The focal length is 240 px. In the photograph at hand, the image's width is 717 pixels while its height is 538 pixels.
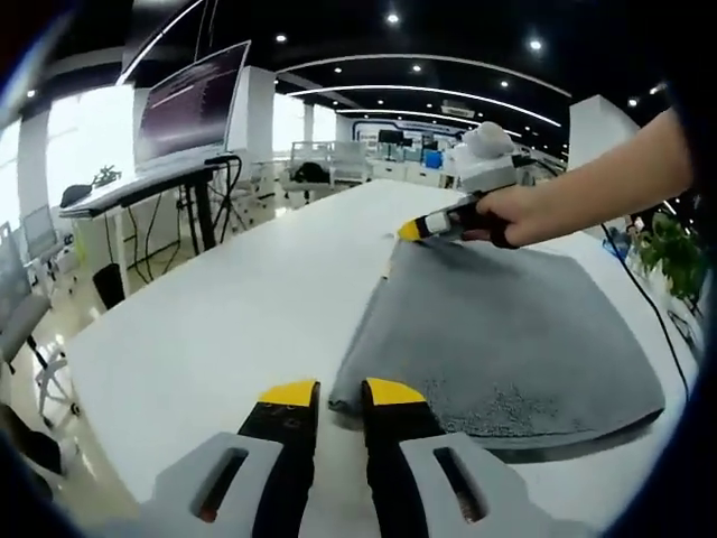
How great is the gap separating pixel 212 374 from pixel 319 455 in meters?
0.085

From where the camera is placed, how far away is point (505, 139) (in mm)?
179

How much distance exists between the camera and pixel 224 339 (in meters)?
0.153

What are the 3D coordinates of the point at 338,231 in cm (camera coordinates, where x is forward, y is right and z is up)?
(35.6, -1.7, 6.2)

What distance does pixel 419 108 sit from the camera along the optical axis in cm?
516.6

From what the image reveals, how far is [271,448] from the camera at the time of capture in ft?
0.178

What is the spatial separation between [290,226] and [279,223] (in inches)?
1.15

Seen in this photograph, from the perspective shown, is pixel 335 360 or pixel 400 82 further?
pixel 400 82

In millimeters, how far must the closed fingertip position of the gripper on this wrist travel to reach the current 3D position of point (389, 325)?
64

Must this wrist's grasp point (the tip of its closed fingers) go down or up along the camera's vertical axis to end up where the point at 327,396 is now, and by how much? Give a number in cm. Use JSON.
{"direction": "down", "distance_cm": 2.0}

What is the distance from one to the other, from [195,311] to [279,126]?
5.756 metres

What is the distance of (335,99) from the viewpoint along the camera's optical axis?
17.244ft

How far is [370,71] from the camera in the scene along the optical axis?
139.08 inches

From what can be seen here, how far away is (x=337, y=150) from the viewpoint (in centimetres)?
263.6

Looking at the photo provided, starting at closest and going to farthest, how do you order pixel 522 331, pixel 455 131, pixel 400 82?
pixel 522 331, pixel 400 82, pixel 455 131

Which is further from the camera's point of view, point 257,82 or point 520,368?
point 257,82

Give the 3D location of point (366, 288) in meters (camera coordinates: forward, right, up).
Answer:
(0.224, 0.016, -0.015)

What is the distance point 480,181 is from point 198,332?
0.994 feet

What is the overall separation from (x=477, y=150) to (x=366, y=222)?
0.234 meters

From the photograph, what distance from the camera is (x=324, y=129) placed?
5581 mm

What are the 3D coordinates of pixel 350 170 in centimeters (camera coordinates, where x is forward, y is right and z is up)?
(269.3, -0.2, 122.5)

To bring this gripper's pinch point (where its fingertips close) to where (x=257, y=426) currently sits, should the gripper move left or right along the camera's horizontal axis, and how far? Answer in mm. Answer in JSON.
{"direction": "left", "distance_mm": 30}

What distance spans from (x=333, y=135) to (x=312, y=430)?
6850 mm

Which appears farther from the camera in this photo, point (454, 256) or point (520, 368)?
point (454, 256)

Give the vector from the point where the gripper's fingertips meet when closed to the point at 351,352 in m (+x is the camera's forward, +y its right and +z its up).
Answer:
(0.028, 0.003, -0.003)

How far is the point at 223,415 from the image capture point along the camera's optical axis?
0.101 metres

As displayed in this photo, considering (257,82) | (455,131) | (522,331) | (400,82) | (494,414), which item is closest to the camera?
(494,414)
